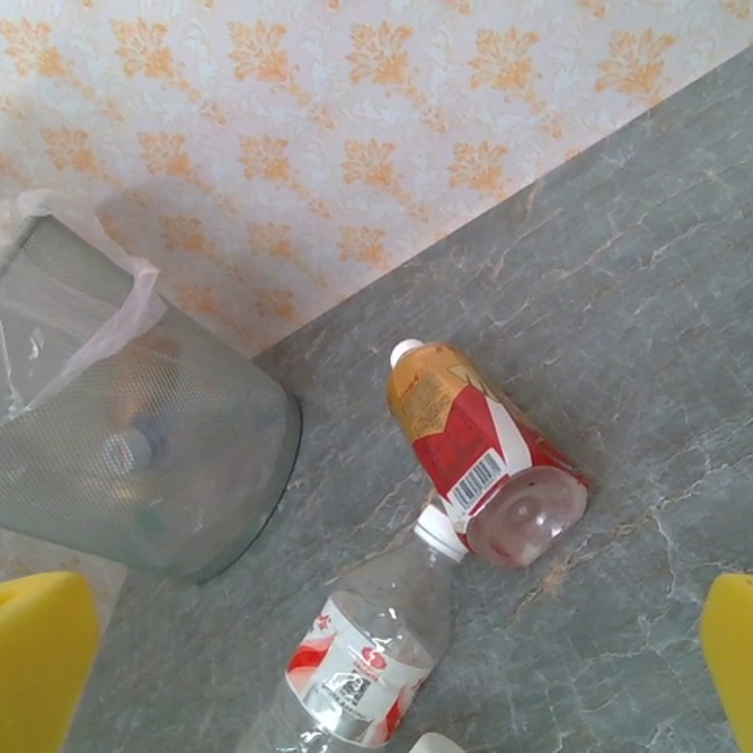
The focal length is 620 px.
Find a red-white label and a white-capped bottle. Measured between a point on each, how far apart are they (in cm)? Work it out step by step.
Red-white label: pixel (350, 686), depth ≈ 30.3 cm
White-capped bottle: pixel (378, 636), depth ≈ 30.7 cm
Offset in the image plane ≈ 2.7 cm
Depth offset = 30.7 − 30.3 = 0.4 cm
Straight-line distance = √(offset in the image plane² + depth offset²) = √(2.7² + 0.4²) = 2.7 cm
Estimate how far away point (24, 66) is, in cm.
50.5
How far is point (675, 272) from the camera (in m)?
0.366
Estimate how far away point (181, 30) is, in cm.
46.8
